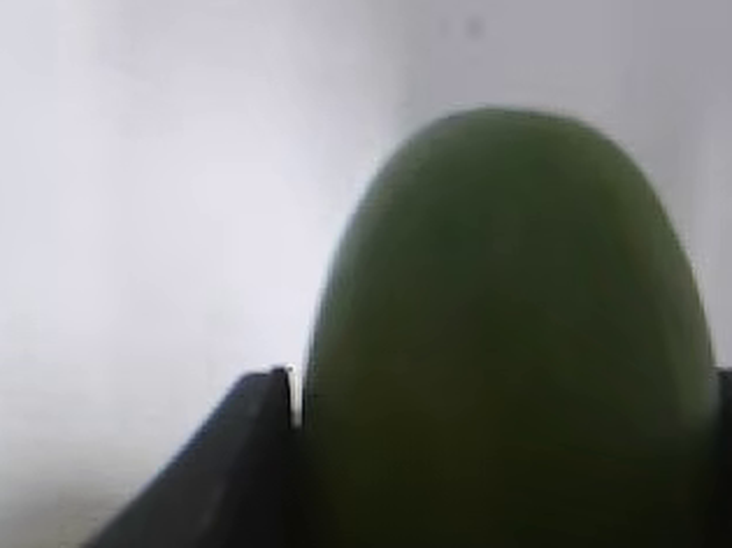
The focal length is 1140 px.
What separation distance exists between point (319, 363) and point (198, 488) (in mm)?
18

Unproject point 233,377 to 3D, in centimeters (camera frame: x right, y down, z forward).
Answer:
(-2.1, 1.7, 19.0)

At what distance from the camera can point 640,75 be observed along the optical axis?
0.528 ft

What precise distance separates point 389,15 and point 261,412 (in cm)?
7.5

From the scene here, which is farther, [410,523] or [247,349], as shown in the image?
[247,349]

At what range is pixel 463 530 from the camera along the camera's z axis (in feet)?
0.326

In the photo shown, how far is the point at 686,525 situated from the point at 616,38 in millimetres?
81

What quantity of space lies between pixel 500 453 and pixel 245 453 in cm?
2.2

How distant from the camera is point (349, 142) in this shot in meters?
0.172

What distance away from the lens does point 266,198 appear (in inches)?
6.98

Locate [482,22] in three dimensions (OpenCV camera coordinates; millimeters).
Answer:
(17, -36, 161)

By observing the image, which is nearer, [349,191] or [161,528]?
[161,528]

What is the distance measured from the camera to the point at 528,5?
0.159 m

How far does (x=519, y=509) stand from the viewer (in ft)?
0.323

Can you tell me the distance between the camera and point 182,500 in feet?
0.308

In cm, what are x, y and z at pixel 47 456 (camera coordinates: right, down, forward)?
(-5.2, 3.0, 20.1)

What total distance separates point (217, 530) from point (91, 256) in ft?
0.341

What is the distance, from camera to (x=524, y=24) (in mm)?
161

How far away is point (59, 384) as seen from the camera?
196mm

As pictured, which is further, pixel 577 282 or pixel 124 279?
pixel 124 279

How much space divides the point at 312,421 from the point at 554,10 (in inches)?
3.11
